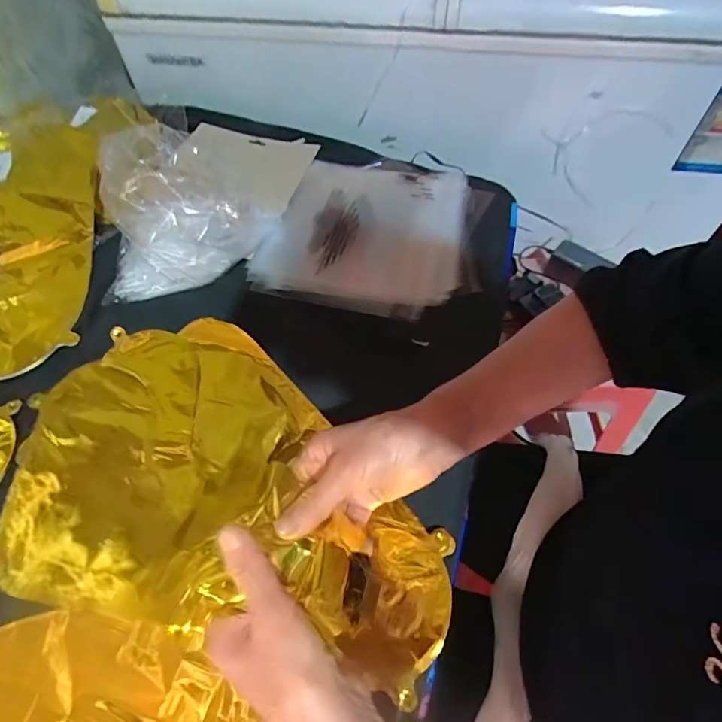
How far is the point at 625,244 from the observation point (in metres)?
0.852

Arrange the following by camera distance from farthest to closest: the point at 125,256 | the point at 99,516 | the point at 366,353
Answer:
the point at 125,256, the point at 366,353, the point at 99,516

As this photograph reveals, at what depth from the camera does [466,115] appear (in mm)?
796

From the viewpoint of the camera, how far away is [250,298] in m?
0.513

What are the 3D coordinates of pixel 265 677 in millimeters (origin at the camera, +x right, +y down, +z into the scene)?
(-52, 172, 247)

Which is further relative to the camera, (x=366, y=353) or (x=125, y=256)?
(x=125, y=256)

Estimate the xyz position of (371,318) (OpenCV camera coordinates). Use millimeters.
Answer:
(11, -46, 493)

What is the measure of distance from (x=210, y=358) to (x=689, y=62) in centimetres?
73.0

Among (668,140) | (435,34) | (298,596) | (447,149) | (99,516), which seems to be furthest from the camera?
(447,149)

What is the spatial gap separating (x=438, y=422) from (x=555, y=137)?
68.5 centimetres

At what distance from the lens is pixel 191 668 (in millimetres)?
341

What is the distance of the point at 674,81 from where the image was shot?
630mm

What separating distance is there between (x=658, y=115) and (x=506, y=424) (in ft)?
2.000

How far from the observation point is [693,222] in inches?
31.35

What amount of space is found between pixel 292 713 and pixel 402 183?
561mm

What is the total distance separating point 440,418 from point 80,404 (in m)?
0.358

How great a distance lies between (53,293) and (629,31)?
2.622 feet

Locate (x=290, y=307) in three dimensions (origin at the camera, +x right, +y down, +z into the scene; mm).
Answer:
(-78, -59, 507)

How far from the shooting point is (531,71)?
66.2cm

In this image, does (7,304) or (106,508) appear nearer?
(106,508)

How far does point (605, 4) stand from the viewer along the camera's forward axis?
574 mm

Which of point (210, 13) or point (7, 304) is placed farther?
point (210, 13)

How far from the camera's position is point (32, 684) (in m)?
0.337
